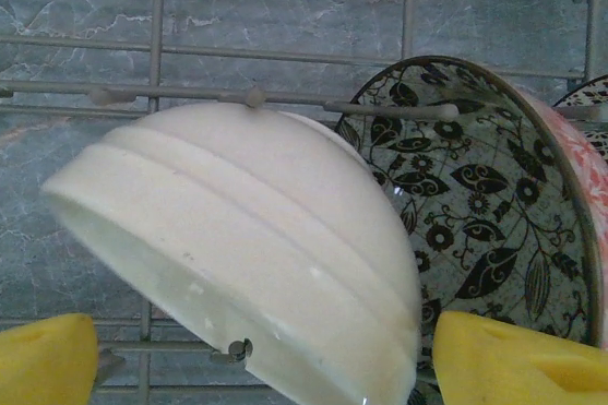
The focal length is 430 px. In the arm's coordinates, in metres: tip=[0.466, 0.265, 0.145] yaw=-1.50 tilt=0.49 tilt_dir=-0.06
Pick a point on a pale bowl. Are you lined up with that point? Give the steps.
Pale bowl: pixel (237, 242)
Going straight down, the gripper lands at: (264, 333)
Gap right in the picture: about -0.007 m
Gap up in the picture: about 0.021 m
Picture right, in the arm's axes = (cos(yaw), sin(yaw)) = (cos(-1.50), sin(-1.50)) = (0.071, -0.997)
Picture up, in the arm's axes = (-sin(yaw), cos(yaw)) = (0.997, 0.071)
Move = gap right * picture right + gap up * picture up = -0.007 * (0.071, -0.997) + 0.021 * (0.997, 0.071) = (0.020, 0.008) m
Target = tip + move = (0.466, 0.265) + (0.020, 0.008) = (0.486, 0.273) m
Distance to move = sqrt(0.020^2 + 0.008^2) = 0.022 m
Lined up (within 0.02 m)? 0.022 >= 0.02, so no
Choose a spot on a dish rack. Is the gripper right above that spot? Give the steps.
Dish rack: pixel (161, 24)
Going straight down, the gripper lands at: (264, 333)
Gap right in the picture: about -0.039 m
Gap up in the picture: about 0.104 m
Picture right, in the arm's axes = (cos(yaw), sin(yaw)) = (cos(-1.50), sin(-1.50)) = (0.071, -0.997)
Picture up, in the arm's axes = (-sin(yaw), cos(yaw)) = (0.997, 0.071)
Move = gap right * picture right + gap up * picture up = -0.039 * (0.071, -0.997) + 0.104 * (0.997, 0.071) = (0.101, 0.046) m
Target = tip + move = (0.466, 0.265) + (0.101, 0.046) = (0.567, 0.311) m
Distance to move = sqrt(0.101^2 + 0.046^2) = 0.111 m
Lined up (within 0.02 m)? 0.111 >= 0.02, so no
